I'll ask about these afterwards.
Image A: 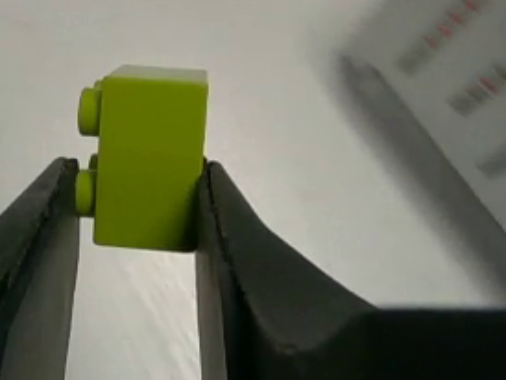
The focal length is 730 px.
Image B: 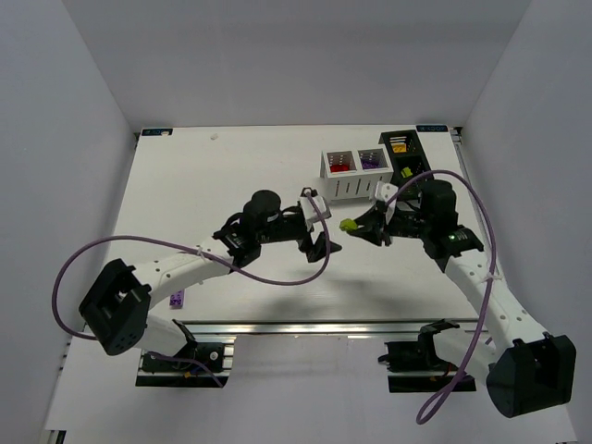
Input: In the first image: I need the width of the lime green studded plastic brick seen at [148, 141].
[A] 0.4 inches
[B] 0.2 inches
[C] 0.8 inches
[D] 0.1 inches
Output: [C]
